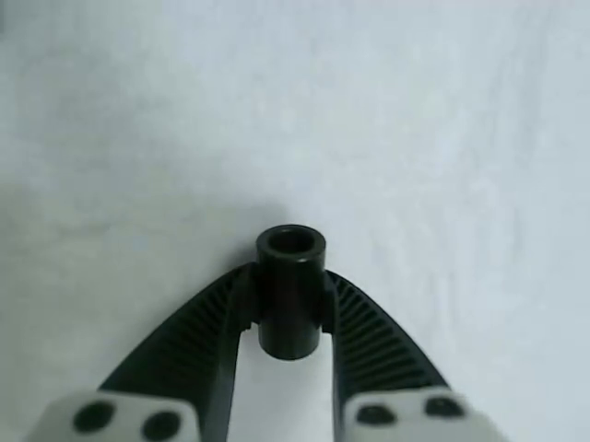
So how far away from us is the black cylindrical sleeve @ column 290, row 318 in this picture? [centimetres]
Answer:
About 11.6 cm.
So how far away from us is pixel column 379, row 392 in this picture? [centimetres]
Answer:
About 8.2 cm.
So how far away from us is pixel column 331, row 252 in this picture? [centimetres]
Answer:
About 12.6 cm.
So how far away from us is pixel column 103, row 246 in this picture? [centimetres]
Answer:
About 12.3 cm.
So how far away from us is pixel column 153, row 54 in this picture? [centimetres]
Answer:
About 11.8 cm.
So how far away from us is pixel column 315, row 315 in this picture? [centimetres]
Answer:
About 11.9 cm.
